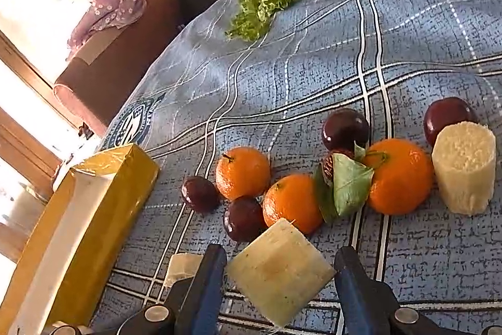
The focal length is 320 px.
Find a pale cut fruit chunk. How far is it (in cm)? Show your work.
Pixel: (280, 282)
Opposite edges: (248, 301), (314, 246)
Apparent size = √((314 - 248)² + (301 - 246)²) = 86 px
Physical size ≈ 3.2 cm
Distance from the camera = focal length × physical size / apparent size = 320 × 3.2 / 86 = 11.9 cm
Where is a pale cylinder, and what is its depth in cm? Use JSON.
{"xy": [464, 165], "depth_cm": 11.1}
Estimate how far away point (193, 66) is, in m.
0.471
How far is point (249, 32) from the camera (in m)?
0.414
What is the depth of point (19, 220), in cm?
232.2
